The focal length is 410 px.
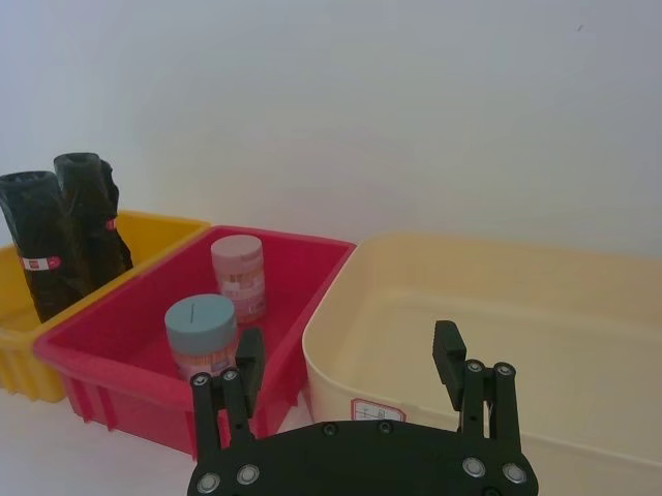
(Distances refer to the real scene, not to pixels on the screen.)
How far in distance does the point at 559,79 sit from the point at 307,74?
0.258 m

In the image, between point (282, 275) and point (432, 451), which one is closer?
point (432, 451)

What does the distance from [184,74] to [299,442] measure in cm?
51.5

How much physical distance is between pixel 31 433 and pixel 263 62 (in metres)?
0.418

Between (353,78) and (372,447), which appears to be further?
(353,78)

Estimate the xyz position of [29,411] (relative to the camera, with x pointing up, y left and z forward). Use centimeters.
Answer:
(-12.8, 23.7, 31.4)

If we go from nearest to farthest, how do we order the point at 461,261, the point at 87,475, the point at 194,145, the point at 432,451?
the point at 432,451 < the point at 87,475 < the point at 461,261 < the point at 194,145

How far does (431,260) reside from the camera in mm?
441

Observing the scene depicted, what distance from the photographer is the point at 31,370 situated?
0.306 meters

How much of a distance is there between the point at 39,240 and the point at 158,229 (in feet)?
0.523

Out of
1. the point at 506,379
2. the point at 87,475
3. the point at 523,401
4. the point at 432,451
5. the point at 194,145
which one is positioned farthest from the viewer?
the point at 194,145

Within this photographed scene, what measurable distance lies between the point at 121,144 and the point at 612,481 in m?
0.644

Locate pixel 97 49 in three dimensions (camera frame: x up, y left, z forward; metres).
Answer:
(0.264, 0.311, 0.532)

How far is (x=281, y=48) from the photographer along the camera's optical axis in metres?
0.456

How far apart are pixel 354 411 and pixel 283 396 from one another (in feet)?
0.263

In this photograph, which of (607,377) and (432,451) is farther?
(607,377)

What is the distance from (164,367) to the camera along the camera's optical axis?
1.176ft

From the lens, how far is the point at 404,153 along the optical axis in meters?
0.463

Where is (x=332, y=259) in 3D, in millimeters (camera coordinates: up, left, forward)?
(-13, 0, 431)

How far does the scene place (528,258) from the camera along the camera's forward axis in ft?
1.357

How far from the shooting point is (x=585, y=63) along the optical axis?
37.2 centimetres

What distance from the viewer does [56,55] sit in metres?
0.557

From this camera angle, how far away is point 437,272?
444 millimetres
